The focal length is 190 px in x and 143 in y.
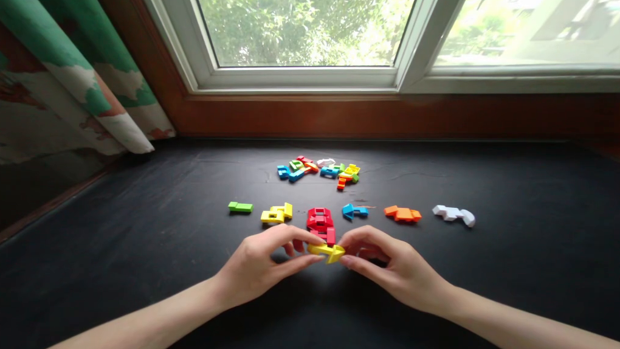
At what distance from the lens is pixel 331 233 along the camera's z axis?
0.874 ft

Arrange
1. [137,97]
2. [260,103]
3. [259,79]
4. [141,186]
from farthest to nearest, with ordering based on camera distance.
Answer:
[260,103] > [259,79] > [137,97] > [141,186]

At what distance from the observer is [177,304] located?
0.16 m

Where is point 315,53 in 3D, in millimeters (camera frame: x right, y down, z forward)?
(76, -2861, 3614)

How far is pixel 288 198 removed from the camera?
0.35 m

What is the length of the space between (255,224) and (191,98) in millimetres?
483

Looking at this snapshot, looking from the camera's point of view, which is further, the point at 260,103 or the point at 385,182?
the point at 260,103

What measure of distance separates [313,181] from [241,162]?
192 mm

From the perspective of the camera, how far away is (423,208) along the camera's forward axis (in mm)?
336

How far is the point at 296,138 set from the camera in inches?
23.77

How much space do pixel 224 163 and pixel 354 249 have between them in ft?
1.24

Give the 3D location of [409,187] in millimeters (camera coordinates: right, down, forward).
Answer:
(198, 34, 391)

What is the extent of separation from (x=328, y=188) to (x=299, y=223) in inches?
4.72

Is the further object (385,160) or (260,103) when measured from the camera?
(260,103)

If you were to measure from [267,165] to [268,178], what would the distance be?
2.46 inches

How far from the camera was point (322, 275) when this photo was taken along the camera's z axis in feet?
0.76

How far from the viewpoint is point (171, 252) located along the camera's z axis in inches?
9.60

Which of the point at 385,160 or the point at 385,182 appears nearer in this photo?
the point at 385,182

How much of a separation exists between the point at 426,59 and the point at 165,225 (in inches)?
25.88

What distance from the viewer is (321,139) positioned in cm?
60.3

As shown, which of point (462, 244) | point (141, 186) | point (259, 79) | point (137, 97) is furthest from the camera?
point (259, 79)

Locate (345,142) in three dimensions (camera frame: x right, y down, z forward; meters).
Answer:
(0.105, -0.126, 0.583)

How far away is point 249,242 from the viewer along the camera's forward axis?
0.604ft
